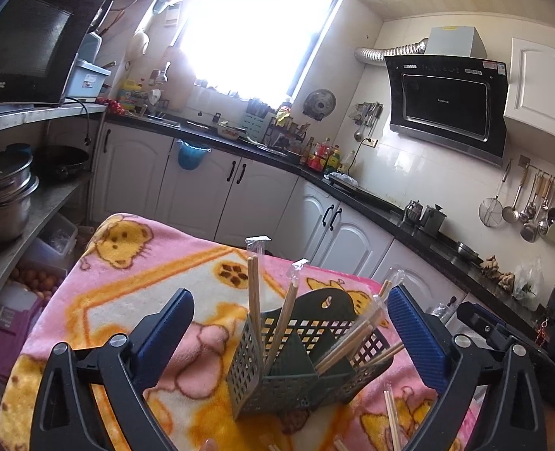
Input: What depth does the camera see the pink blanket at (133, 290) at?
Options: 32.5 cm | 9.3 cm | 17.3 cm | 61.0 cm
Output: 32.5 cm
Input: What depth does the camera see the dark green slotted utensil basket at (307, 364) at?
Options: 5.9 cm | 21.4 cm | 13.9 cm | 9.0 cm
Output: 21.4 cm
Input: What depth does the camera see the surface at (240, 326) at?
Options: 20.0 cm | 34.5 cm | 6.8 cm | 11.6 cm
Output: 34.5 cm
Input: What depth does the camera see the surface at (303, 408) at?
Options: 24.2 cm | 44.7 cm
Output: 24.2 cm
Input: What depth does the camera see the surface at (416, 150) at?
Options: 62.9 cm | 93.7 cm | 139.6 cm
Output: 139.6 cm
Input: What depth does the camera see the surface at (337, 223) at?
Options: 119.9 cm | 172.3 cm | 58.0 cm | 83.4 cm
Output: 119.9 cm
